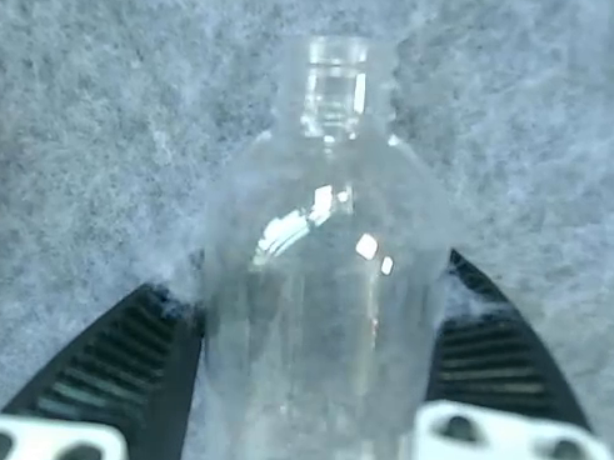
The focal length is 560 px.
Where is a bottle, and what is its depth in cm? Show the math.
Pixel: (328, 244)
Edge pixels: (205, 258), (447, 258)
Span in the image = 447 − 205 = 242 px
Physical span ≈ 4.7 cm
Depth = focal length × physical span ÷ span in the image = 560 × 4.7 ÷ 242 = 10.9 cm
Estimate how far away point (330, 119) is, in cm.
10.4
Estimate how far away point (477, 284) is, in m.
0.106
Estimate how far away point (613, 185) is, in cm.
10.6
